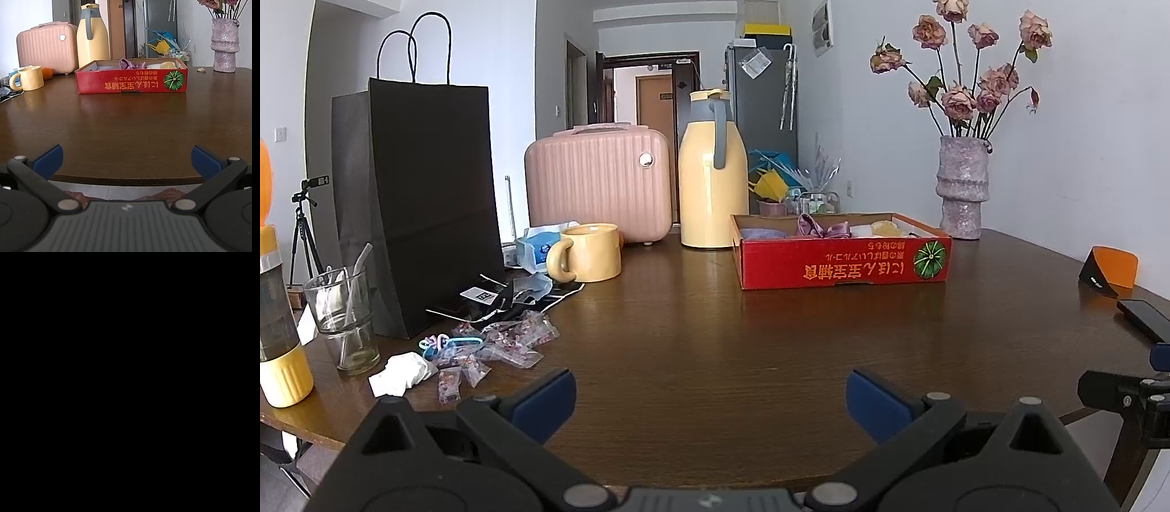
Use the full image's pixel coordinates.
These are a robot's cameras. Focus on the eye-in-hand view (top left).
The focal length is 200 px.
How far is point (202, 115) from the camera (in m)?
0.411
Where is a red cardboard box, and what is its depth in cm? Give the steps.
Location: (133, 84)
Edge pixels: (75, 76), (187, 75)
Apparent size = sqrt((187 - 75)^2 + (76 - 75)^2) = 112 px
Real size: about 32.3 cm
Distance = focal length * real size / apparent size = 200 * 32.3 / 112 = 57.7 cm
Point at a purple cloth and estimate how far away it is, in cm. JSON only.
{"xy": [123, 63], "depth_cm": 70.7}
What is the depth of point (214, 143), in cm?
30.6
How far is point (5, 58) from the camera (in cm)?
302.0
